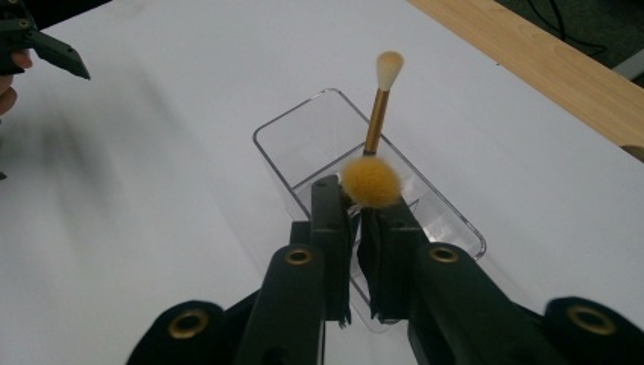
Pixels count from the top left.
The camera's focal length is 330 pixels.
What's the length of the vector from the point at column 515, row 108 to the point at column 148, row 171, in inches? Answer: 13.9 in
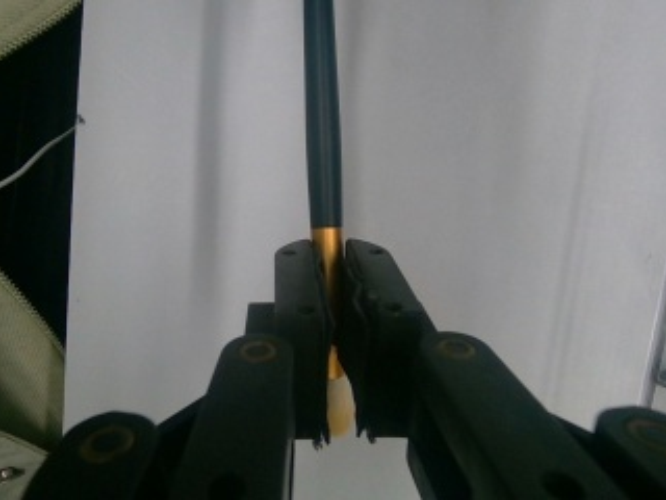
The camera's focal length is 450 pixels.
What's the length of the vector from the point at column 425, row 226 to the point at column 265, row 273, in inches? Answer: 2.6 in
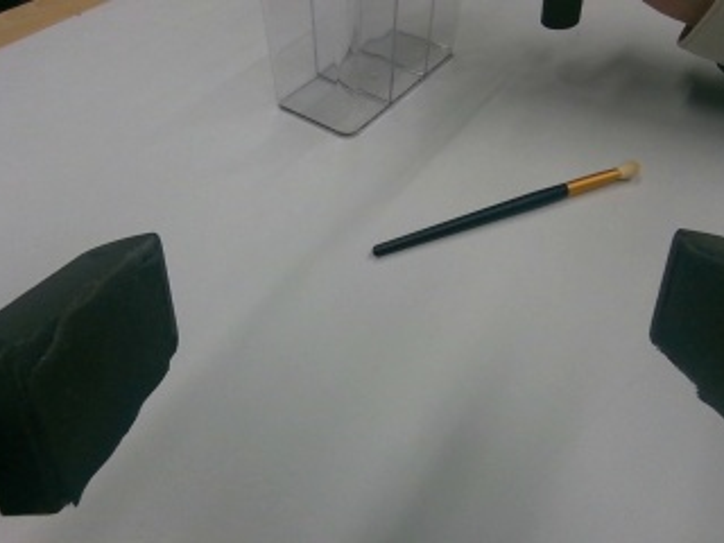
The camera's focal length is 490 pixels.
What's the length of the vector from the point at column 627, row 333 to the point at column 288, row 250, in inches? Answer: 6.2 in
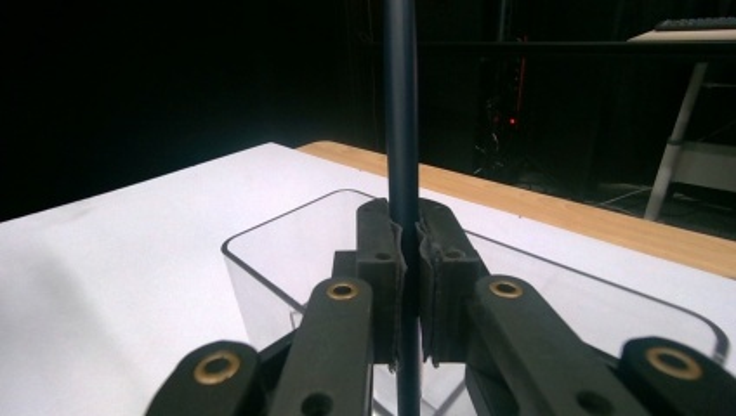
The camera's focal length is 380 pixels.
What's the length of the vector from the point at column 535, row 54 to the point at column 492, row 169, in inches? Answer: 36.0 in
